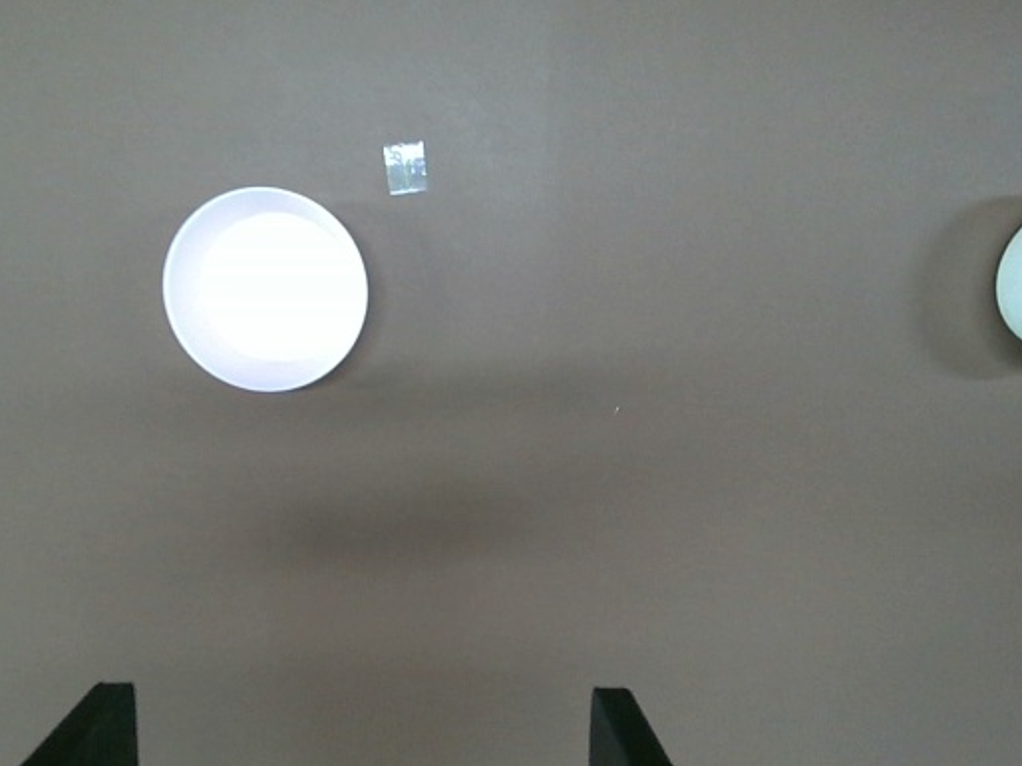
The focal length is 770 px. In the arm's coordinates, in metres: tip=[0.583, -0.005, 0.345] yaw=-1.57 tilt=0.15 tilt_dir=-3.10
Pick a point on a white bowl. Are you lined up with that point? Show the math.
White bowl: at (265, 291)
Spot straight below the gripper: (396, 376)
Gap right in the image ~ -0.082 m
Gap up in the image ~ 0.057 m
Image right, in the arm's axes = (cos(yaw), sin(yaw)) = (cos(-1.57), sin(-1.57)) = (0.001, -1.000)
Image up, in the arm's axes = (-sin(yaw), cos(yaw)) = (1.000, 0.001)
Move = gap right * image right + gap up * image up = -0.082 * (0.001, -1.000) + 0.057 * (1.000, 0.001) = (0.057, 0.082) m
New position = tip + move = (0.583, -0.005) + (0.057, 0.082) = (0.640, 0.077) m
Distance to move = sqrt(0.057**2 + 0.082**2) = 0.100 m
Lined up (within 0.02 m)? 0.100 >= 0.02, so no
